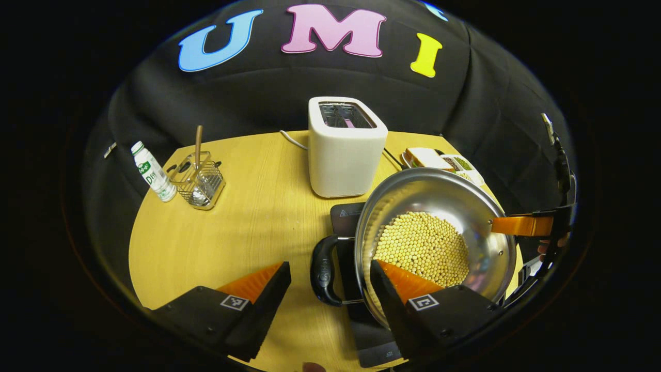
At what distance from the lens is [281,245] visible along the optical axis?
0.852 feet

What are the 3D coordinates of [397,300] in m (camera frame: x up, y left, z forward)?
(-0.077, -0.039, 0.075)

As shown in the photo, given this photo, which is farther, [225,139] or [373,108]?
[373,108]

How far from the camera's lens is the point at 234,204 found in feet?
1.002

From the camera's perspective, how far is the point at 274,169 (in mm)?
390

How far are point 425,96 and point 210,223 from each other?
94.2cm

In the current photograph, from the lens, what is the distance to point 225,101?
0.432 meters

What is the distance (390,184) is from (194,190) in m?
0.359

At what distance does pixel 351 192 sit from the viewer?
12.73 inches

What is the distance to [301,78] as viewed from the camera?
452 millimetres

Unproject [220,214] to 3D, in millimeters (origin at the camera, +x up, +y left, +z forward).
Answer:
(-58, 234, 285)

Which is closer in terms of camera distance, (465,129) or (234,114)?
(234,114)

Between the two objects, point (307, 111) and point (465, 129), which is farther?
point (465, 129)

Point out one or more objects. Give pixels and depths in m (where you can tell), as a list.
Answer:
- small white bottle (153, 172)
- yellow wooden table (248, 232): 0.268 m
- wire basket (199, 181)
- white toaster (345, 147): 0.231 m
- steel pot (434, 243): 0.217 m
- black induction cooktop (347, 217): 0.235 m

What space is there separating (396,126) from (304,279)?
777 mm

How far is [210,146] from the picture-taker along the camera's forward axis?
1.513 ft

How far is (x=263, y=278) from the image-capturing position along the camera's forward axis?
10.4cm

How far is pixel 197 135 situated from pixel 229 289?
360 millimetres
